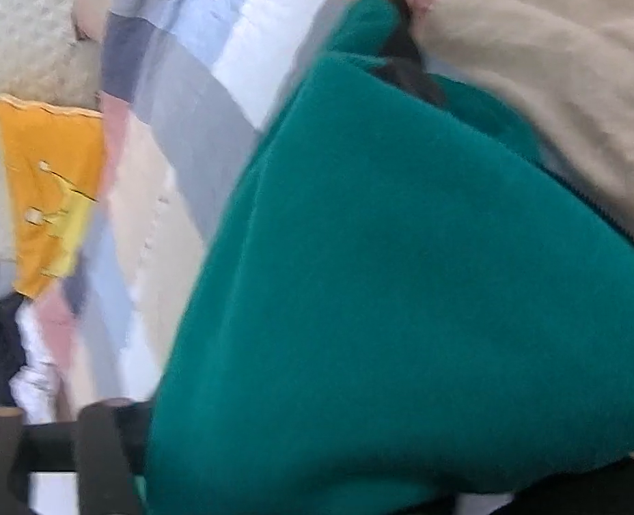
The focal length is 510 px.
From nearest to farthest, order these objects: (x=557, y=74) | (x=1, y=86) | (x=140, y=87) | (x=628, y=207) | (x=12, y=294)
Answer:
(x=628, y=207), (x=557, y=74), (x=140, y=87), (x=1, y=86), (x=12, y=294)

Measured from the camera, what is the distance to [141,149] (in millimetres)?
830

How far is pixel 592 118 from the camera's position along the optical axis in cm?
22.6

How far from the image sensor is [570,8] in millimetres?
236

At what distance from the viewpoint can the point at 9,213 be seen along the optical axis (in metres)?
1.274

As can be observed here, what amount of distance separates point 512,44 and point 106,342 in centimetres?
90.5

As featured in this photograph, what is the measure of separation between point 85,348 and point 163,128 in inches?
23.13

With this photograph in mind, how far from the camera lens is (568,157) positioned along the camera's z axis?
0.240 metres

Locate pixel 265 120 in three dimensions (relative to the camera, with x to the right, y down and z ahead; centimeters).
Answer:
(-5.2, -14.2, 50.8)

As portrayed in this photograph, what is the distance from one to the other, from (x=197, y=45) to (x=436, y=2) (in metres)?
0.460

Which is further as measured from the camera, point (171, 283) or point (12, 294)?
point (12, 294)

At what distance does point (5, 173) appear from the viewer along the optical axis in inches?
46.85

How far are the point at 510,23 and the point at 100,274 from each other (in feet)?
3.018

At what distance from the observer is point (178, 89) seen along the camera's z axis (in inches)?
28.17

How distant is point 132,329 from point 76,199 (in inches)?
18.21

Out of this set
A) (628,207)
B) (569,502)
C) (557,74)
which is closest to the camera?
(569,502)

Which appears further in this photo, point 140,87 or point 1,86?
point 1,86

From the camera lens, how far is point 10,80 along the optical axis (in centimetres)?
103.5

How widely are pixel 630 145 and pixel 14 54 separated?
126.5 centimetres

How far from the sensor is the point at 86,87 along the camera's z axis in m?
1.123

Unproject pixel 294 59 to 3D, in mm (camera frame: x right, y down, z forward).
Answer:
(-19, -198, 480)

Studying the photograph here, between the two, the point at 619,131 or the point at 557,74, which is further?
the point at 557,74

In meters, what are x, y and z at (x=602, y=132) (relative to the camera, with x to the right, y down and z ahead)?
(0.145, -0.062, 0.221)
